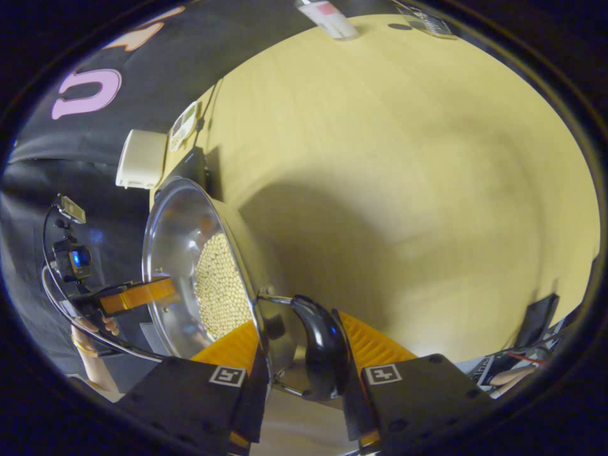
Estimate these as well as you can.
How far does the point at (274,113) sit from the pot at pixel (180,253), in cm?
roughly 23.4cm
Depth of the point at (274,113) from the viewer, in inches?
roughly 7.5in
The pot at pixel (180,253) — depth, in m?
roughly 0.238m
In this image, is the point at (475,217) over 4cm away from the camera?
yes
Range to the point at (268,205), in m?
roughly 0.196m
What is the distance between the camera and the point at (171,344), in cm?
roughly 19.6cm
